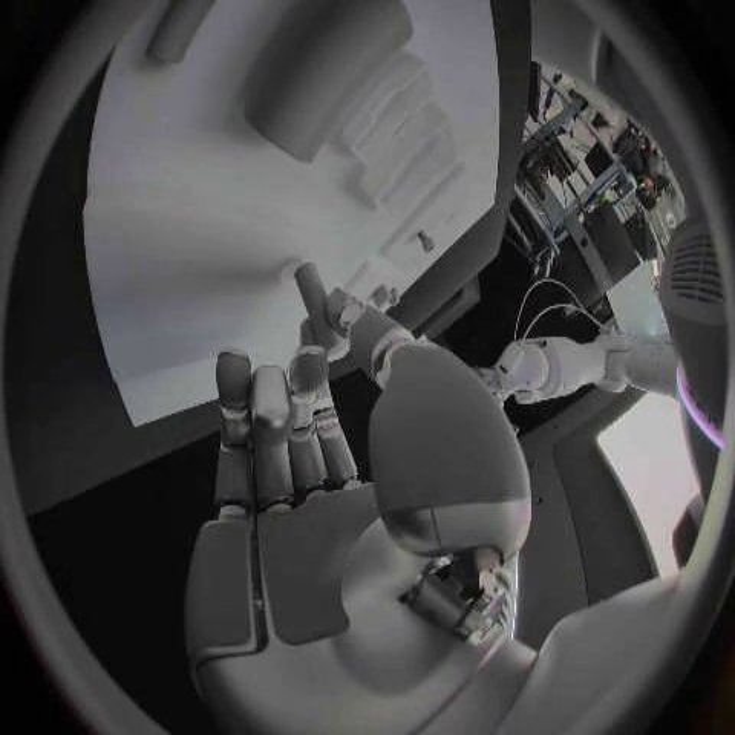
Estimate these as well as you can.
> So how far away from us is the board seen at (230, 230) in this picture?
3.6 in
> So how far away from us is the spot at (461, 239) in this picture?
12.2 in
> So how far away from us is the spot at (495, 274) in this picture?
96.1 in
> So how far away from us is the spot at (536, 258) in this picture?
37.4 in
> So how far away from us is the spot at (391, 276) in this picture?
10.5 in
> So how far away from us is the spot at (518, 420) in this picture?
96.7 in
